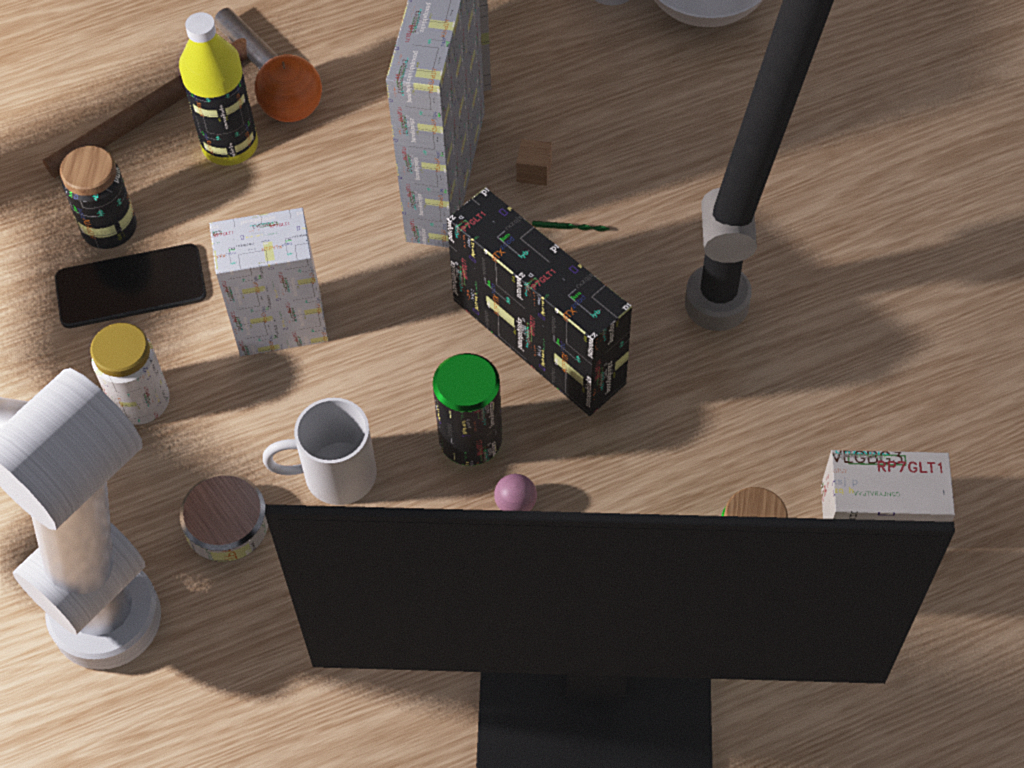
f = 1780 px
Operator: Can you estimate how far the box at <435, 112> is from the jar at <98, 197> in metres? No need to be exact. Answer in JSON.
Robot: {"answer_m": 0.4}
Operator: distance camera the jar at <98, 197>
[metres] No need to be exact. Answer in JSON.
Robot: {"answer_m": 1.9}
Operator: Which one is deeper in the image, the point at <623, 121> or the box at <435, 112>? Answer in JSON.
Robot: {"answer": "point at <623, 121>"}
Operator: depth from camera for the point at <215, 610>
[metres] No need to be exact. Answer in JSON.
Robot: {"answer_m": 1.8}
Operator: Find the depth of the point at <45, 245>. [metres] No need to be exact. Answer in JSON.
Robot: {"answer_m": 2.0}
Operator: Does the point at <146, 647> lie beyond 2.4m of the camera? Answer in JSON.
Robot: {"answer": false}
